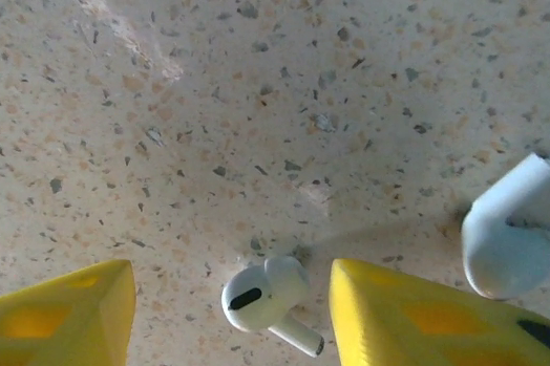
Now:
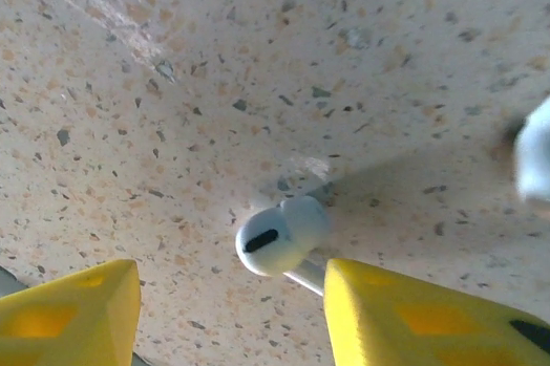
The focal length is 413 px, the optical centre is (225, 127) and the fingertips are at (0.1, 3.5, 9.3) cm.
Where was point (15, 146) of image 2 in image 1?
[9, 190]
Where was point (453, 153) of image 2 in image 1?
[409, 228]
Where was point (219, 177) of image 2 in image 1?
[198, 233]
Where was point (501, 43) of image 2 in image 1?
[450, 137]
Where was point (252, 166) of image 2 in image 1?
[228, 225]
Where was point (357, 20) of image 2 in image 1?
[326, 107]
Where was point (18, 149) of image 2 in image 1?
[12, 193]
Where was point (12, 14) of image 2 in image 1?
[18, 74]
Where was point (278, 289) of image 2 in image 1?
[247, 340]
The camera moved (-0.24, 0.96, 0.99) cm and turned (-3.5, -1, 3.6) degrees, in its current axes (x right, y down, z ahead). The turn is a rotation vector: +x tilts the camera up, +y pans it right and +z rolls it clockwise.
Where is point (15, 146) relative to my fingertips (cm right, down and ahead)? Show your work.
Match in image 1: (9, 190)
Lens distortion: small
Corrected for the turn = (9, 190) rotated by (3.5, 1, -3.6) degrees = (23, 177)
Disparity in y = 177 − 146 = 31 px
Pixels from centre = 177 − 127 = 50 px
Depth = (focal length × move down − pixels from centre × move ahead) / disparity = (413 × 0.96 − 50 × 0.99) / 31 = (396.48 − 49.5) / 31 = 346.98 / 31 = 11.2 cm
Right of the camera = (x − centre x) × depth / focal length = (15 − 225) × 11.2 / 413 = -5.7 cm
Down from the camera = (y − centre y) × depth / focal length = (146 − 127) × 11.2 / 413 = 0.5 cm
From the fingertips = (right, down, depth) − fingertips = (-5.7, 0.5, 11.2) − (0.1, 3.5, 9.3) = (-5.8, -3.0, 1.9) cm
Between the fingers? no
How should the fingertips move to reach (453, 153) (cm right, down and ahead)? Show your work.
Match in image 1: (409, 228)
Lens distortion: small
Corrected for the turn = (409, 228) rotated by (3.5, 1, -3.6) degrees = (421, 190)
Disparity in y = 190 − 153 = 37 px
Pixels from centre = 190 − 127 = 63 px
Depth = (focal length × move down − pixels from centre × move ahead) / disparity = (413 × 0.96 − 63 × 0.99) / 37 = (396.48 − 62.37) / 37 = 334.11 / 37 = 9.0 cm
Right of the camera = (x − centre x) × depth / focal length = (453 − 225) × 9.0 / 413 = 5.0 cm
Down from the camera = (y − centre y) × depth / focal length = (153 − 127) × 9.0 / 413 = 0.6 cm
From the fingertips = (right, down, depth) − fingertips = (5.0, 0.6, 9.0) − (0.1, 3.5, 9.3) = (4.9, -2.9, -0.3) cm
Between the fingers? no
